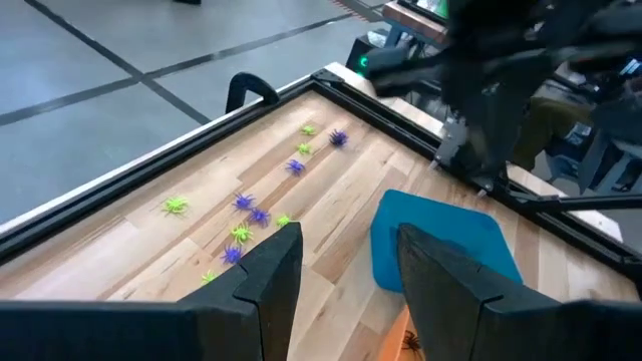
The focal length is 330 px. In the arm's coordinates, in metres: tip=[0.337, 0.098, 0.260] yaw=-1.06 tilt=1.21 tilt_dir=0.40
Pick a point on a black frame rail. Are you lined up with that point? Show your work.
Black frame rail: at (34, 231)
Going straight down, the gripper lands: below the image
Offset right in the image ≈ -0.244 m
Offset up in the image ≈ 0.143 m
Image right, in the arm's axes = (cos(yaw), sin(yaw)) = (cos(-1.06), sin(-1.06)) = (0.489, -0.872)
Image up, in the arm's axes = (-sin(yaw), cos(yaw)) = (0.872, 0.489)
Move = offset right × image right + offset up × image up = -0.244 × (0.489, -0.872) + 0.143 × (0.872, 0.489) = (0.005, 0.283) m
Target = tip + move = (0.337, 0.098) + (0.005, 0.283) = (0.342, 0.381) m
Distance to move = √(0.005² + 0.283²) = 0.283 m
Lined up (within 0.02 m)? 0.283 ≥ 0.02, so no
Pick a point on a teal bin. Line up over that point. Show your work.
Teal bin: at (464, 227)
Going straight down, the gripper lands: below the image
Offset right in the image ≈ 0.280 m
Offset up in the image ≈ 0.258 m
Image right, in the arm's axes = (cos(yaw), sin(yaw)) = (cos(-1.06), sin(-1.06)) = (0.489, -0.872)
Image up, in the arm's axes = (-sin(yaw), cos(yaw)) = (0.872, 0.489)
Move = offset right × image right + offset up × image up = 0.280 × (0.489, -0.872) + 0.258 × (0.872, 0.489) = (0.362, -0.118) m
Target = tip + move = (0.337, 0.098) + (0.362, -0.118) = (0.699, -0.020) m
Distance to move = √(0.362² + (-0.118)²) = 0.381 m
Lined up before the move (within 0.02 m)? 0.381 ≥ 0.02, so no
